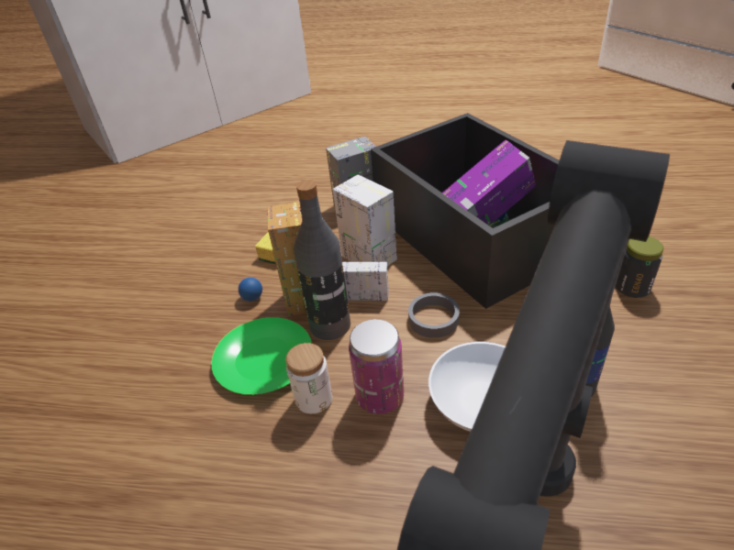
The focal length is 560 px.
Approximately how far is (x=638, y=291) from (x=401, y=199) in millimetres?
477

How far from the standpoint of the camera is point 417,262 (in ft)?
3.772

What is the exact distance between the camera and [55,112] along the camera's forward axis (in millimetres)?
1891

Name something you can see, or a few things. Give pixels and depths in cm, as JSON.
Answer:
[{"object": "ball", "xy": [250, 289], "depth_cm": 106.8}, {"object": "box", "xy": [494, 183], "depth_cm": 102.5}]

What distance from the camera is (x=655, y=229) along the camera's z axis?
117.1 centimetres

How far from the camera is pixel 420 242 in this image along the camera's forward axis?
1.151 metres

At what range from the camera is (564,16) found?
2.219 meters

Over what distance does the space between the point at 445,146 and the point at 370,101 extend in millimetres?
578

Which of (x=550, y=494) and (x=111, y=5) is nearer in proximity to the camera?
(x=550, y=494)

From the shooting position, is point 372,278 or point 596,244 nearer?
point 596,244

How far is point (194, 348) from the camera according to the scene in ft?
3.332

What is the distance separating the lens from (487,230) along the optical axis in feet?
3.064

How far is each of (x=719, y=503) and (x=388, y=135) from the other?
116.6cm

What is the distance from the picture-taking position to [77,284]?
118.2 centimetres

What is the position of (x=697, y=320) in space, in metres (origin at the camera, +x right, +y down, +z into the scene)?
(0.574, 0.079, 0.974)

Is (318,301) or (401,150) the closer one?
(318,301)

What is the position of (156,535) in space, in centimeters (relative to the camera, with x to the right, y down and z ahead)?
(-28.5, 35.3, 75.9)

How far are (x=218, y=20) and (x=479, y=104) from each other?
78.1 cm
